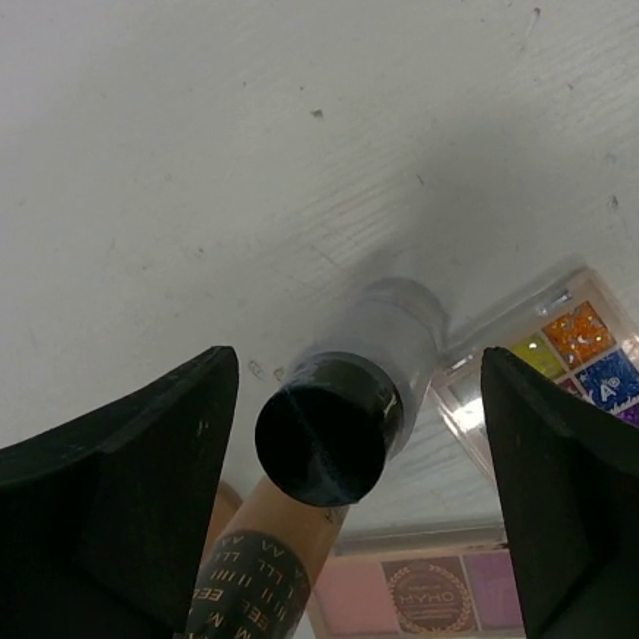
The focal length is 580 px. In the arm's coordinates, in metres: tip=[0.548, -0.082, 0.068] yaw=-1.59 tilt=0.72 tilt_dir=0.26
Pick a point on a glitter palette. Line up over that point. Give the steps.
Glitter palette: at (572, 331)
Where the gripper would land: (356, 357)
Gap right in the image ≈ 0.057 m
Gap up in the image ≈ -0.004 m
Image right, in the arm's axes = (cos(yaw), sin(yaw)) = (cos(-1.59), sin(-1.59)) = (-0.019, -1.000)
Image up, in the arm's axes = (-sin(yaw), cos(yaw)) = (1.000, -0.019)
Move = gap right · image right + gap up · image up = 0.057 · (-0.019, -1.000) + (-0.004) · (1.000, -0.019) = (-0.005, -0.057) m
Target = tip + move = (0.548, -0.082) + (-0.005, -0.057) = (0.543, -0.139) m
Distance to move = √((-0.005)² + (-0.057)²) = 0.057 m
Lined up before the move (within 0.02 m)? 0.057 ≥ 0.02, so no
